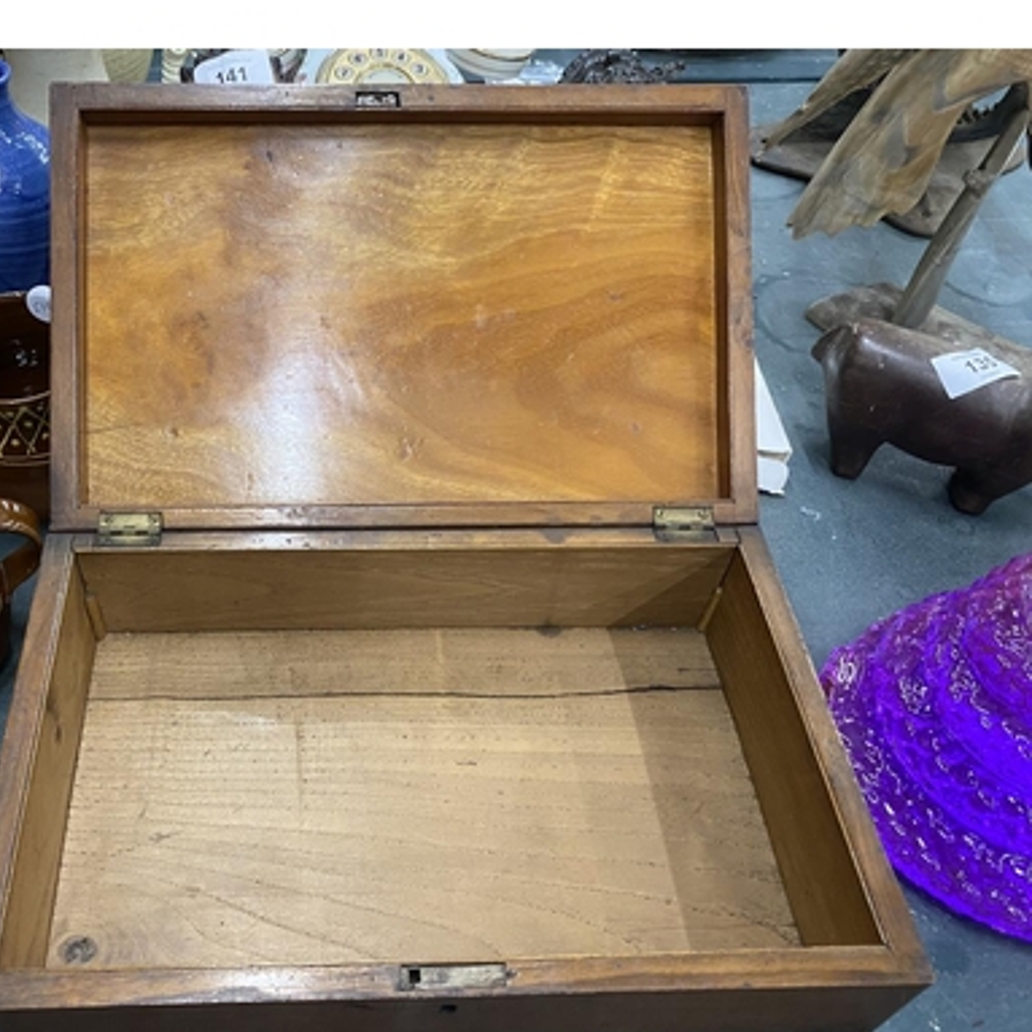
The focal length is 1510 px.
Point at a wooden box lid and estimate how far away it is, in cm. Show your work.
Position in the image: (402, 305)
Opposite edges: (57, 305), (747, 305)
Span in pixels = 747 - 57 = 690 px
Actual span ~ 29.1 cm
Depth = focal length * actual span / span in pixels = 1510 * 29.1 / 690 = 63.7 cm
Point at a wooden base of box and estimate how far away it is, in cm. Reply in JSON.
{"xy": [427, 807], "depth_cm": 62.3}
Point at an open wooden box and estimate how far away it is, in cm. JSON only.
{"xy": [410, 604], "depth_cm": 66.1}
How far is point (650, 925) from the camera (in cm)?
59.1
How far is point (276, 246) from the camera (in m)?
0.638
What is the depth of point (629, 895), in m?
0.598
